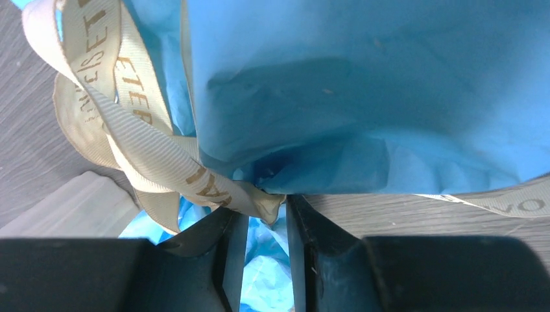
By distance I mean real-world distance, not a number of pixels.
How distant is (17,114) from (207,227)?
28.4 centimetres

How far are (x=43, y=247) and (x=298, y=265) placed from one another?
7.0 centimetres

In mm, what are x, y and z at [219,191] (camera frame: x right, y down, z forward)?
(-20, 12, 107)

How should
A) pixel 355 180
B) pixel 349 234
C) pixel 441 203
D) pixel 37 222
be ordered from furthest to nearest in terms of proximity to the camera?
pixel 37 222
pixel 441 203
pixel 355 180
pixel 349 234

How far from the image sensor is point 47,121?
25.1cm

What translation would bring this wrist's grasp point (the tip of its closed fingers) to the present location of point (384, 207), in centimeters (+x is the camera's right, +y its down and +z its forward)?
(7.6, 1.2, 3.0)

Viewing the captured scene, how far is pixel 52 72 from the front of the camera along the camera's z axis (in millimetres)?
212

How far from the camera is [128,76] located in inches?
5.48

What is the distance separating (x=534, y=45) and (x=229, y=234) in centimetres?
12.7

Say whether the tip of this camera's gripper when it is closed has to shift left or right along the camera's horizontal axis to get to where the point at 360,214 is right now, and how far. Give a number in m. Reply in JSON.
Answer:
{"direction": "right", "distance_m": 0.064}

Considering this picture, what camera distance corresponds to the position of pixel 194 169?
101 millimetres

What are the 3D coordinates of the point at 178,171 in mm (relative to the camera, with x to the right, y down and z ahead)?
(-33, 4, 100)

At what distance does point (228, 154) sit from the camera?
115 millimetres

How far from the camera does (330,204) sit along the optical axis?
0.636ft

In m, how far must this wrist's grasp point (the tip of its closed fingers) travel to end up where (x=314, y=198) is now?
0.057

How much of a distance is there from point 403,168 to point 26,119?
0.322 m

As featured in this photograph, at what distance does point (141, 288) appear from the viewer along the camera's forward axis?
3.6 cm

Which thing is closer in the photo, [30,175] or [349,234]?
[349,234]

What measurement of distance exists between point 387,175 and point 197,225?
3.36 inches

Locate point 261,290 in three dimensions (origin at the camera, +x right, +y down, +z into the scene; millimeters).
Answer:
(-8, 98, 209)

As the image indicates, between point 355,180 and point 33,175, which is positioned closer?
point 355,180

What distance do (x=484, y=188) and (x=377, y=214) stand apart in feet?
0.203

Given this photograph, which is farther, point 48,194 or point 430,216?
point 48,194

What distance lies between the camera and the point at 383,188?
12.7 centimetres

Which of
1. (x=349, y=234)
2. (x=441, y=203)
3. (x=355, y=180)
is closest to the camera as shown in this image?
(x=349, y=234)

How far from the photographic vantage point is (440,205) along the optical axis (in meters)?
0.165

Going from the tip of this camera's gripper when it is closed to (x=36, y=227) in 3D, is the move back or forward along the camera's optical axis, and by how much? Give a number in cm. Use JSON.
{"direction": "forward", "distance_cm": 6.9}
